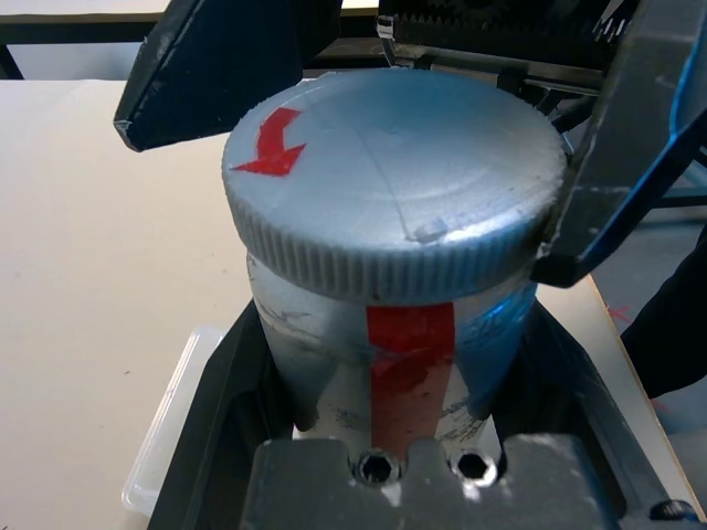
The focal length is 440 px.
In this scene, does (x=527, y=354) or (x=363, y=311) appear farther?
(x=527, y=354)

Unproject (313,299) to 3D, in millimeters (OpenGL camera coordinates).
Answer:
(-6, -5, -69)

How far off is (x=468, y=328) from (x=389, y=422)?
29 millimetres

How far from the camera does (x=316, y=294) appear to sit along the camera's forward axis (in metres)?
0.067

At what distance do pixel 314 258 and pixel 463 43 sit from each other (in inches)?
3.71

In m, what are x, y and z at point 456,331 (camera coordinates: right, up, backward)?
(0.017, -0.011, -0.071)

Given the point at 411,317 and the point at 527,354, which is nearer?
the point at 411,317

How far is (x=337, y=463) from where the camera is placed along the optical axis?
0.066 m

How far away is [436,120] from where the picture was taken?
0.259 ft

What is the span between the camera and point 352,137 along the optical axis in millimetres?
76

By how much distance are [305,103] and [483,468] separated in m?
0.072

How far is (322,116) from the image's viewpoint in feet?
0.269

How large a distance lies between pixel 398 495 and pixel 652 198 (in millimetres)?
55

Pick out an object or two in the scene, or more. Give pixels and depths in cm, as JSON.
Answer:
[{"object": "ribbed cap", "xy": [398, 204], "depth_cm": 6.4}, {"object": "bottle", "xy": [391, 366], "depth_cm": 7.4}]

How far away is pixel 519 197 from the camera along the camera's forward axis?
0.064m

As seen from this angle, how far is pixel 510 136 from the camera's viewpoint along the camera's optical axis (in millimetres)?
75

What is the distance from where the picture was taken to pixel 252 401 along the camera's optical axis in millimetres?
88
